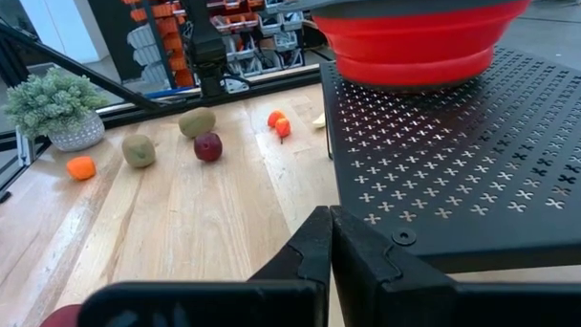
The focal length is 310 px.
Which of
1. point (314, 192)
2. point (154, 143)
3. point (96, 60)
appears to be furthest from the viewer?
point (96, 60)

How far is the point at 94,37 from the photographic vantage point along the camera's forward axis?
4299 mm

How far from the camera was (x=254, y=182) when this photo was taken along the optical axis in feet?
1.42

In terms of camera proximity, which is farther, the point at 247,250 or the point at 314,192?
the point at 314,192

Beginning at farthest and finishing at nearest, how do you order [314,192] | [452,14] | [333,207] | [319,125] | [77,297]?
[319,125] > [314,192] > [77,297] > [452,14] > [333,207]

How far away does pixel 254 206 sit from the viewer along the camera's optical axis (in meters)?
0.39

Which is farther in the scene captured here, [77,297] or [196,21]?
[196,21]

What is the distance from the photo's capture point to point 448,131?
7.99 inches

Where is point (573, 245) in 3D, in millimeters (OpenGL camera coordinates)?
(112, -32, -118)

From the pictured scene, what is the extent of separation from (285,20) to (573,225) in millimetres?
2337

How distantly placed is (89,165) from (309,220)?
1.767ft

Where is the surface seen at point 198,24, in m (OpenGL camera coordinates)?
(-0.191, 0.288, -0.640)

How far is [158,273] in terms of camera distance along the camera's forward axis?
1.030 ft

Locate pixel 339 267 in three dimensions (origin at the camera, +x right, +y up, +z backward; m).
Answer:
(0.014, -0.029, -0.086)

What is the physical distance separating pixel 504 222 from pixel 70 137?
0.68 meters

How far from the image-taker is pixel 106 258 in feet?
1.13

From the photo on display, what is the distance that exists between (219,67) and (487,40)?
0.59 m

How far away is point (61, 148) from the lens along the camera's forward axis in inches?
23.69

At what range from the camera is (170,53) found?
2587 millimetres

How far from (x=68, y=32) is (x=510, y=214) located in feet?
17.87

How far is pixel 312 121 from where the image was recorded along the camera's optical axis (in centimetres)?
57.9

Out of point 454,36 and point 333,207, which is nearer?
point 333,207

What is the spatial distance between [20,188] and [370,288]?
0.65 m
